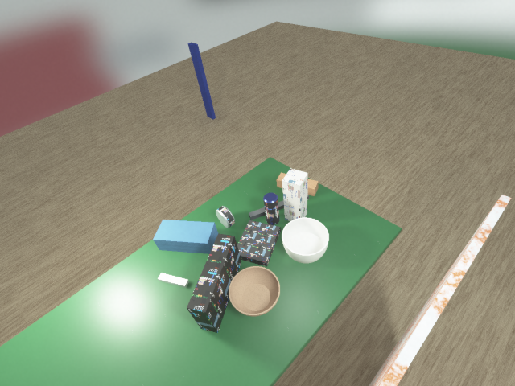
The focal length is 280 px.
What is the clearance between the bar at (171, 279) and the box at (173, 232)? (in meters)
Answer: Around 0.099 m.
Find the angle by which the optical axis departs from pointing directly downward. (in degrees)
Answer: Around 45°.
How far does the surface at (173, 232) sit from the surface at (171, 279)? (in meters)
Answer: Around 0.168 m.
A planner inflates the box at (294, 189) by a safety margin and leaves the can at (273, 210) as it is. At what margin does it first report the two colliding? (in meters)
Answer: Around 0.020 m.
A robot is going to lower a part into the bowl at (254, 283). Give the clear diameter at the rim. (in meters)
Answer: Around 0.150 m.
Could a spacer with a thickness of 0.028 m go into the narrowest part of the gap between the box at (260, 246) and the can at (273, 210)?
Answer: No.
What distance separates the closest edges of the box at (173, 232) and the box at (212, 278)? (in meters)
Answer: Around 0.063 m.
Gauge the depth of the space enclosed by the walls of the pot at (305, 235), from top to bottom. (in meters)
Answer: Around 0.067 m.
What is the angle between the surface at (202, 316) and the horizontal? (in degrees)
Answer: Around 90°.
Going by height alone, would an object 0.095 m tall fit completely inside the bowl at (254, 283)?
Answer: No.
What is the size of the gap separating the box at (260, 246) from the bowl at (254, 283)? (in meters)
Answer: Around 0.041 m.
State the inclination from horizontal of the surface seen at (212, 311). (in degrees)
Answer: Around 90°.
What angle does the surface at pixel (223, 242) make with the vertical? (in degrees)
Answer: Around 90°.
